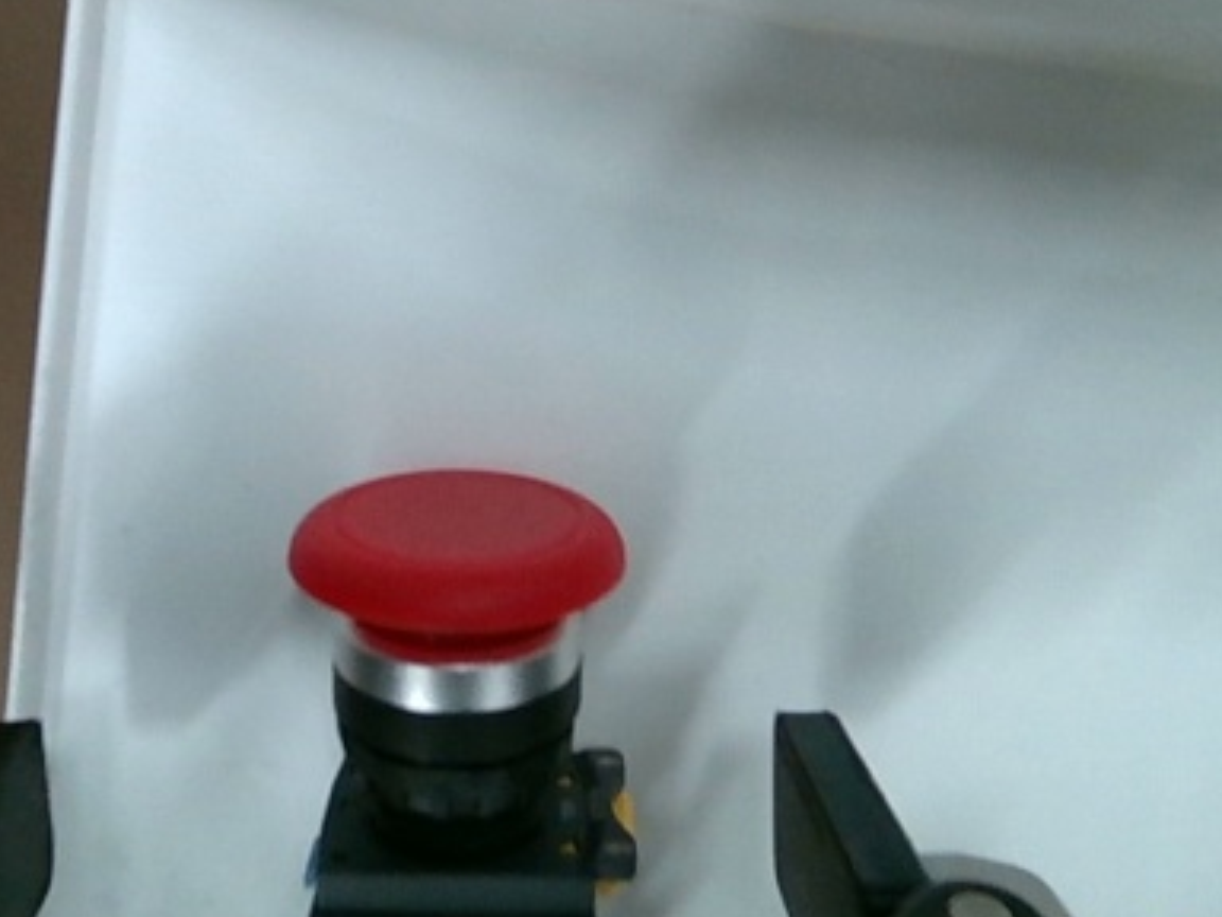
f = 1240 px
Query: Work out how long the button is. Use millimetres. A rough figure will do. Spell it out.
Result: forty millimetres
